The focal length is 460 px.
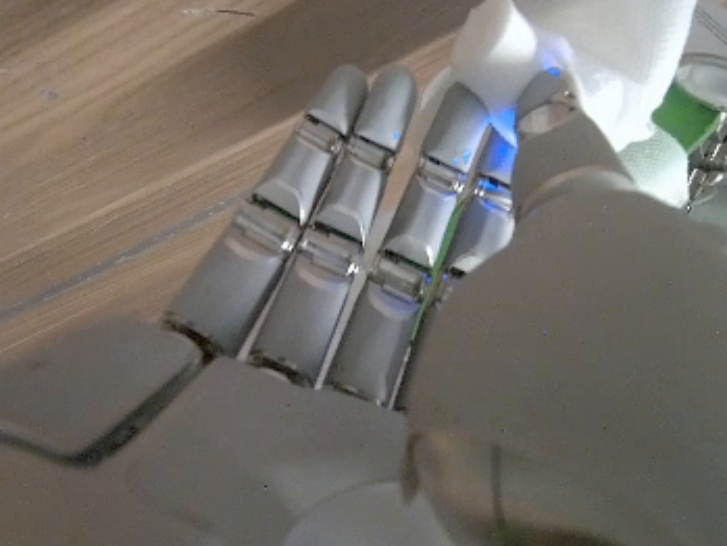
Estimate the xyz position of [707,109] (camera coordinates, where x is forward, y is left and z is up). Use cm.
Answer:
(20.0, -15.0, 6.6)

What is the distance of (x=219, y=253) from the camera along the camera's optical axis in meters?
0.098

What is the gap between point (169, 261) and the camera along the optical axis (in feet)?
1.715

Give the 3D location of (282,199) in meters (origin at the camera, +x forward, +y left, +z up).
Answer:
(0.109, 0.019, 0.016)

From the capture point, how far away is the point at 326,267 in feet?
0.354

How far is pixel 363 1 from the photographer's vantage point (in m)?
0.282

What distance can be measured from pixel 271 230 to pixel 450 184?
48 millimetres

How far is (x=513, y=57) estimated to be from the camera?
0.115 m

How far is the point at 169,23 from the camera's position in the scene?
0.242 metres

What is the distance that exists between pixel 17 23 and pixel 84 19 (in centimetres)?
2.6

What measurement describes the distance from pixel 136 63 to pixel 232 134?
0.099 meters

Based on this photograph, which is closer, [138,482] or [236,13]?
[138,482]

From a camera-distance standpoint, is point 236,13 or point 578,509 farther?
point 236,13

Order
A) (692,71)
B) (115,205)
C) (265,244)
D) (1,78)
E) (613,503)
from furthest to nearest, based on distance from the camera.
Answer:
1. (115,205)
2. (1,78)
3. (692,71)
4. (265,244)
5. (613,503)

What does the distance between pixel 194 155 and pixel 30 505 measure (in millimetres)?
335

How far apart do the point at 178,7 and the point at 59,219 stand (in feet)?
0.671

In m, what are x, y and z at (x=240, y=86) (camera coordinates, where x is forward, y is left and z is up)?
(0.306, 0.079, 0.111)

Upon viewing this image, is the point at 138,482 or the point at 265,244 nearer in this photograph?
the point at 138,482

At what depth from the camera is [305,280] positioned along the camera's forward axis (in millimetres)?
105

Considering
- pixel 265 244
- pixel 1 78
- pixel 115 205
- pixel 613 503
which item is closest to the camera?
pixel 613 503

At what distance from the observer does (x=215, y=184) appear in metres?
0.408

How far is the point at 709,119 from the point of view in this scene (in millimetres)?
202

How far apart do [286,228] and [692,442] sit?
0.277ft
